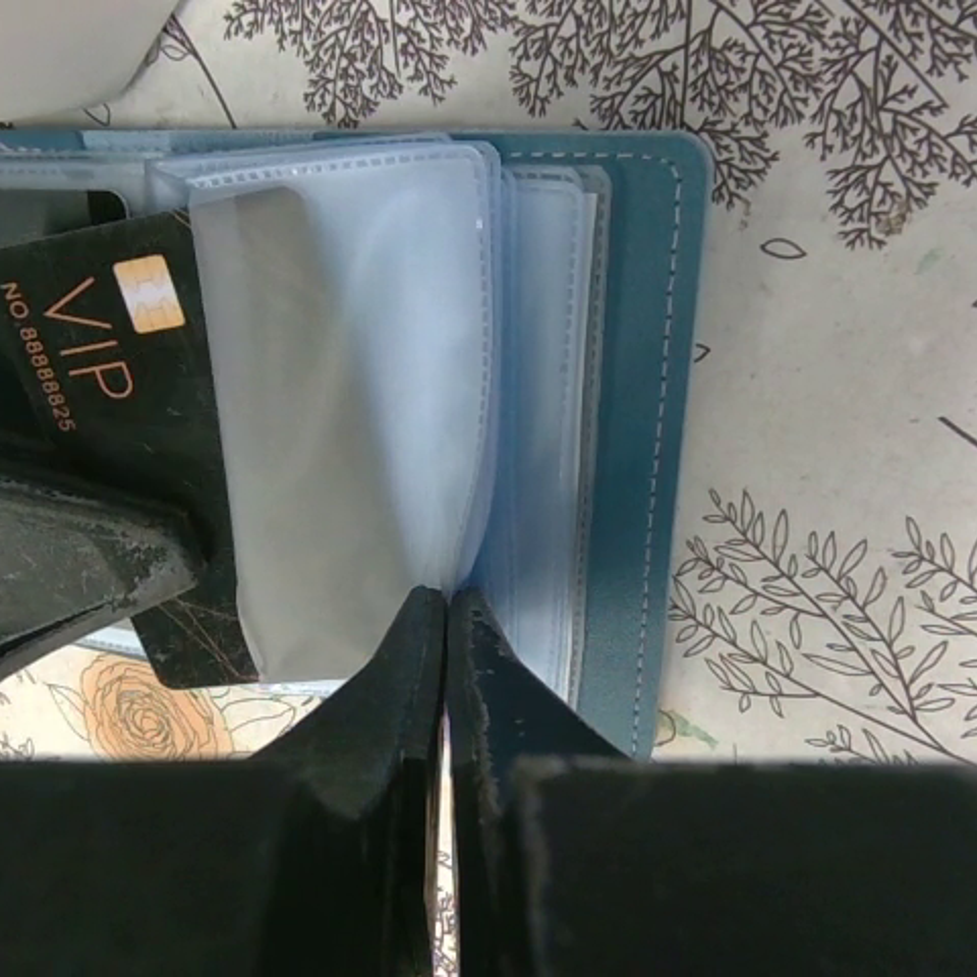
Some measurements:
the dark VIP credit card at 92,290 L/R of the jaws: left
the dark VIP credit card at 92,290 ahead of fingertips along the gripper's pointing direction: 1 in
